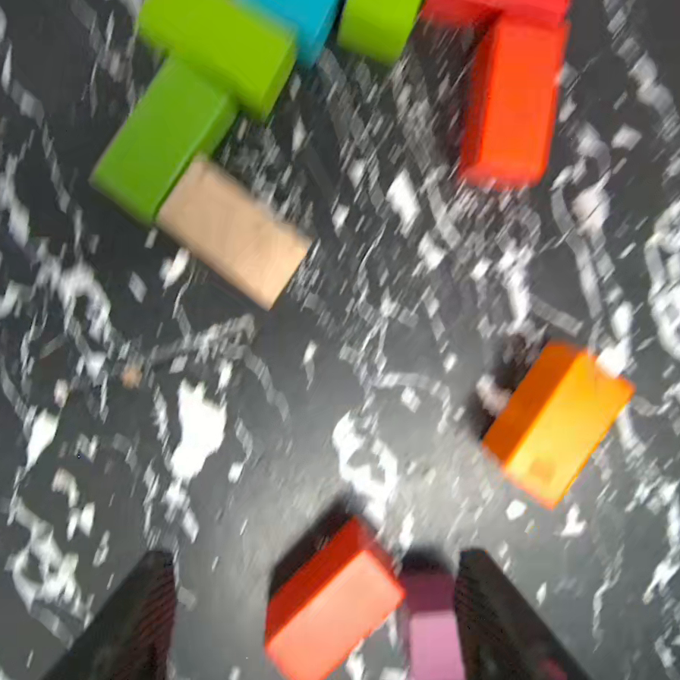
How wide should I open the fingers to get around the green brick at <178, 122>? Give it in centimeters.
3.0

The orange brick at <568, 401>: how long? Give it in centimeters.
5.9

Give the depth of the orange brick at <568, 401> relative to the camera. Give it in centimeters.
21.7

